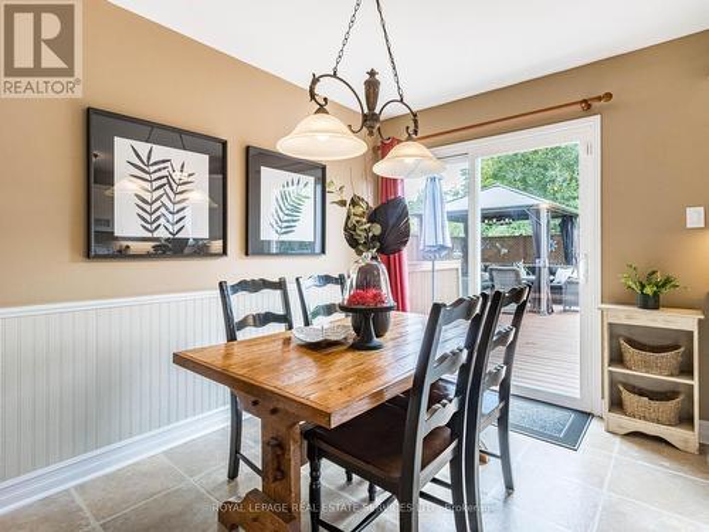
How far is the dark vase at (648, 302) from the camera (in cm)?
234.2
